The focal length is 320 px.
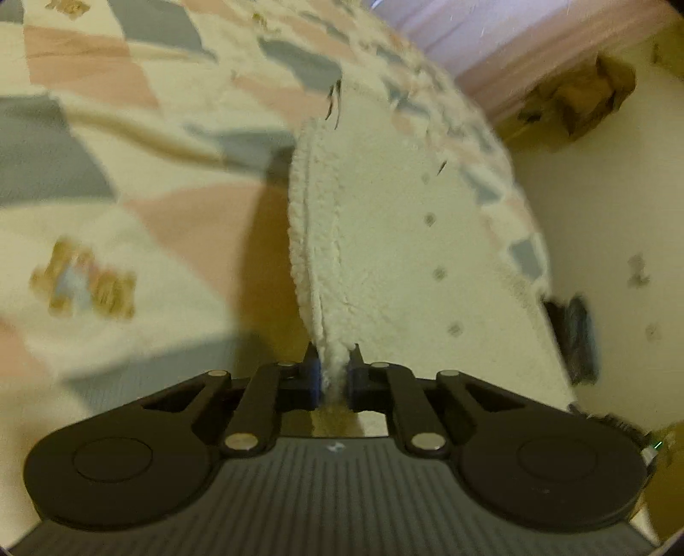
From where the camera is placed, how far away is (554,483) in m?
0.039

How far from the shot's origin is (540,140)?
184.9cm

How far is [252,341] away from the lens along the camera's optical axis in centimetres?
21.3

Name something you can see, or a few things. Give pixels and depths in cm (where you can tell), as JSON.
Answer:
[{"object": "quilt", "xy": [107, 180], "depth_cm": 17.8}, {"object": "cream fleece garment", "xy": [397, 239]}]

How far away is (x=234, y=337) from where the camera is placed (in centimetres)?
20.7

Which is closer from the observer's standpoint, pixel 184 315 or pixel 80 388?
pixel 80 388

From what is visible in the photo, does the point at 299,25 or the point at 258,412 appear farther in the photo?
the point at 299,25

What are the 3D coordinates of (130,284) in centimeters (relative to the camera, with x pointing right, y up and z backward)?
(-13.2, -0.8, -17.4)

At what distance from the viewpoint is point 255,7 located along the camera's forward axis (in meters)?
0.413

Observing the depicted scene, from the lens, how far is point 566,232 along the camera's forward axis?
1.602m

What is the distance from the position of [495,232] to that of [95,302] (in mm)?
758

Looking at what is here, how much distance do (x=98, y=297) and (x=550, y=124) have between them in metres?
2.510

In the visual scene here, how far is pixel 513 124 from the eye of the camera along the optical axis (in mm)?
1789

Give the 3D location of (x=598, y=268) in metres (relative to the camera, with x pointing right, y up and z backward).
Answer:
(1.506, 0.023, -1.383)

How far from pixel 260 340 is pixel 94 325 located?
115mm

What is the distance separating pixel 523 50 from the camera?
1348 mm

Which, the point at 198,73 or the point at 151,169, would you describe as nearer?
the point at 151,169

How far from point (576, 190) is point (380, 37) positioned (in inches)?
64.56
